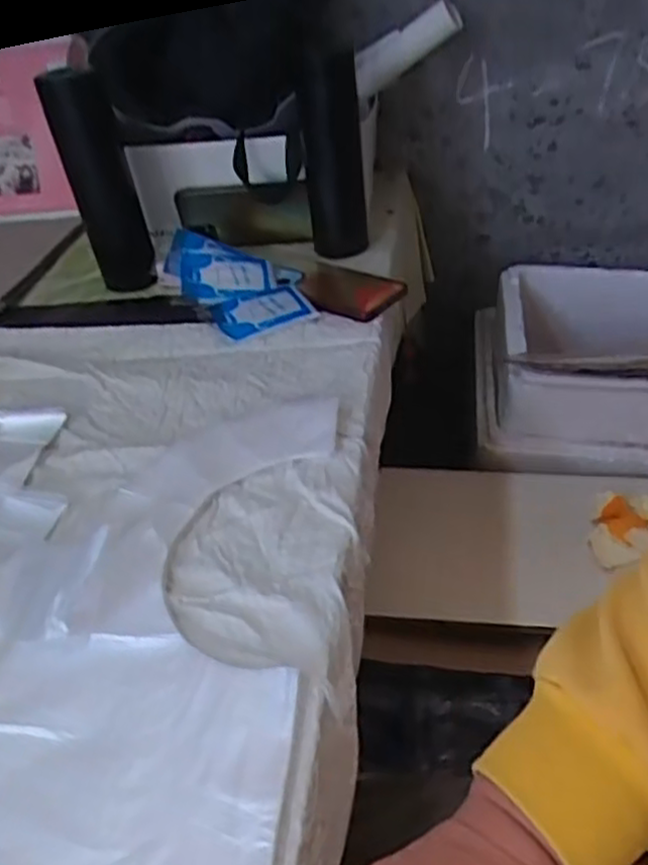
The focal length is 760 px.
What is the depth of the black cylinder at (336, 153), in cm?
83.1
